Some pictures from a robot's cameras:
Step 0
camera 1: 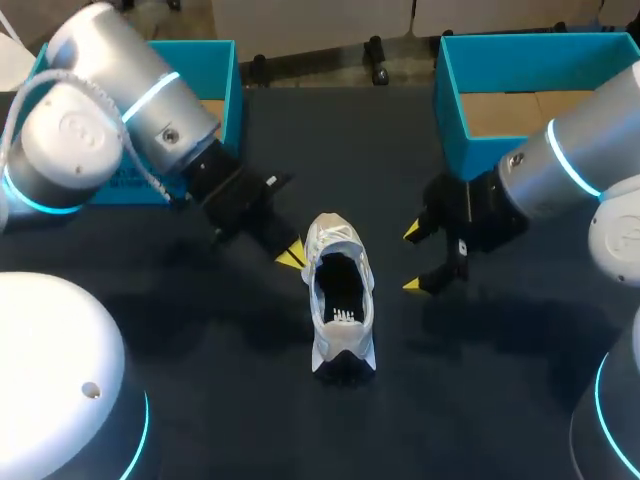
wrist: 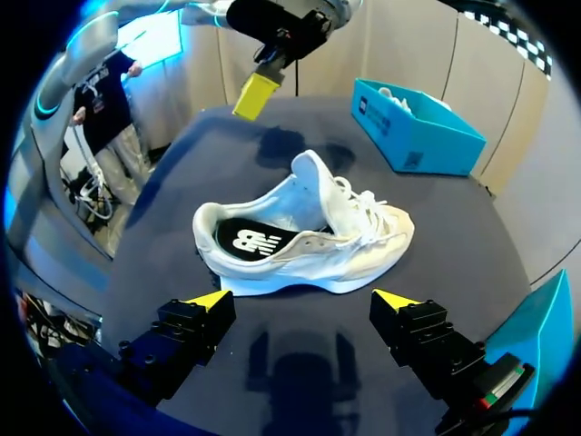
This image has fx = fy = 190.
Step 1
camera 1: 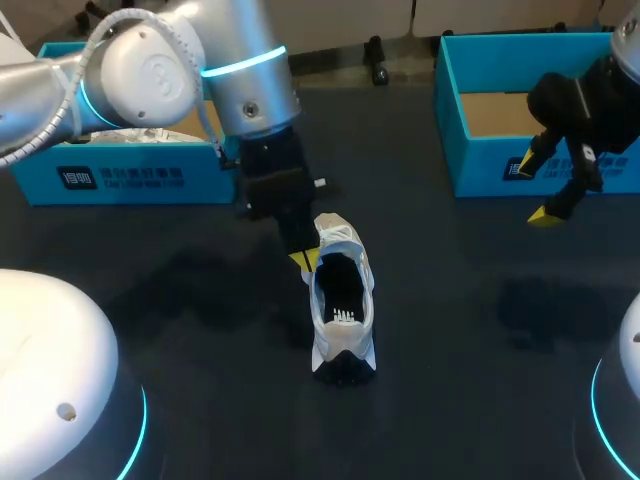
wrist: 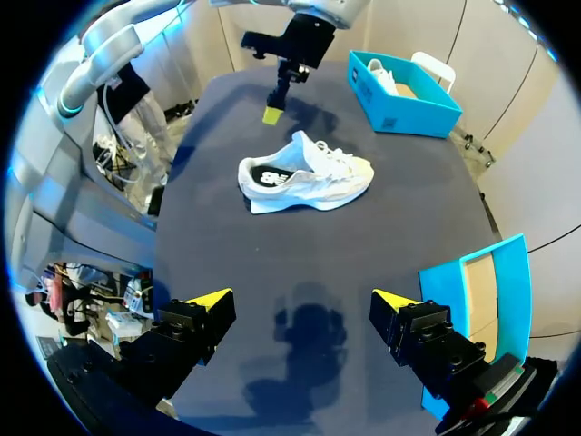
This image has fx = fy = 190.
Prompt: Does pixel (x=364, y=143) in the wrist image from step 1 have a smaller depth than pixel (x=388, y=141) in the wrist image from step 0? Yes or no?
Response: No.

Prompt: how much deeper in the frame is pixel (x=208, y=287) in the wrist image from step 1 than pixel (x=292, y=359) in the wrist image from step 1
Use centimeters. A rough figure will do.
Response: About 5 cm.

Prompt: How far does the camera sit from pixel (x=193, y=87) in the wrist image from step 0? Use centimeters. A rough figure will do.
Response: About 132 cm.

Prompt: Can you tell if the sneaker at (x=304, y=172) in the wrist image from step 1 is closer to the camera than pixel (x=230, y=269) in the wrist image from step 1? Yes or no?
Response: Yes.

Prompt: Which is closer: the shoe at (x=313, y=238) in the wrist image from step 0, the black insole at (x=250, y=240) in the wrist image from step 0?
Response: The shoe.

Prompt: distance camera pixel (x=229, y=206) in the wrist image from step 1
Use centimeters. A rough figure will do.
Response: About 43 cm.

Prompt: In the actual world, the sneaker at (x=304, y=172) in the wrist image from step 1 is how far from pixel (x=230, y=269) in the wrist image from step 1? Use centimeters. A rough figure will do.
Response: About 25 cm.

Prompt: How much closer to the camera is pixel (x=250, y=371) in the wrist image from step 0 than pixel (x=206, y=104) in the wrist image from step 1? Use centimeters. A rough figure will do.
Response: 42 cm.

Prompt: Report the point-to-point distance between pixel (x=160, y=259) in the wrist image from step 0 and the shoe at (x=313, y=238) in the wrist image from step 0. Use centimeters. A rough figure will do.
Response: About 28 cm.

